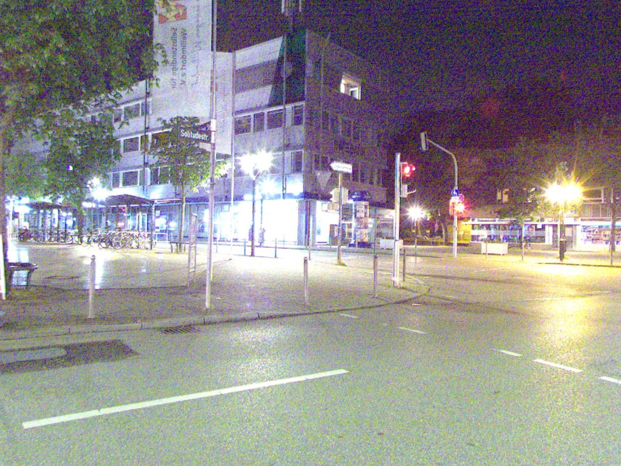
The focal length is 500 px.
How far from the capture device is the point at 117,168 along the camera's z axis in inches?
2073

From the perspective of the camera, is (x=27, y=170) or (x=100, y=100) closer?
(x=100, y=100)

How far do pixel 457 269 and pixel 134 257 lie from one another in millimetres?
11767

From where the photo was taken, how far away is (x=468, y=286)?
13.7 metres

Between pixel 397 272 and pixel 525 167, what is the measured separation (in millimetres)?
34403

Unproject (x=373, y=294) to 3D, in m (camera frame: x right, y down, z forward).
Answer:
(1.34, 1.29, 11.13)

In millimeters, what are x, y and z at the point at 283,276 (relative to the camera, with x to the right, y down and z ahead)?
(-739, 1126, 13448)

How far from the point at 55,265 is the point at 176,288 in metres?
5.77

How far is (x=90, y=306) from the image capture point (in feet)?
24.9

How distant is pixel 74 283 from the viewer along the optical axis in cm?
1018

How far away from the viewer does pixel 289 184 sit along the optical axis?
38638 mm

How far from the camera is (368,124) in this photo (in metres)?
47.6

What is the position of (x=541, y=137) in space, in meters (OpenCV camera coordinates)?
(23.65, -9.58, 54.60)

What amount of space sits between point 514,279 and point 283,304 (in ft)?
31.8

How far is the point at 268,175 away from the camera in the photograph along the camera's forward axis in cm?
3990

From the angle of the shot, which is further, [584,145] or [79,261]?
[584,145]

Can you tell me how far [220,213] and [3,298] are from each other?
38.2 meters

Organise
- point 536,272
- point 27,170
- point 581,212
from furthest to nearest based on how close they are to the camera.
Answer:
1. point 581,212
2. point 27,170
3. point 536,272

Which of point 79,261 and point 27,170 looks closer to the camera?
point 79,261

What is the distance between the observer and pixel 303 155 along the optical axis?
128 ft

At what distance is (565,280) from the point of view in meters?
16.5

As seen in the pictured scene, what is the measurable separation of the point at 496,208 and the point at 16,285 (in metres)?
43.0

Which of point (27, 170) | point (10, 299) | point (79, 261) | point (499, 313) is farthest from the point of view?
point (27, 170)
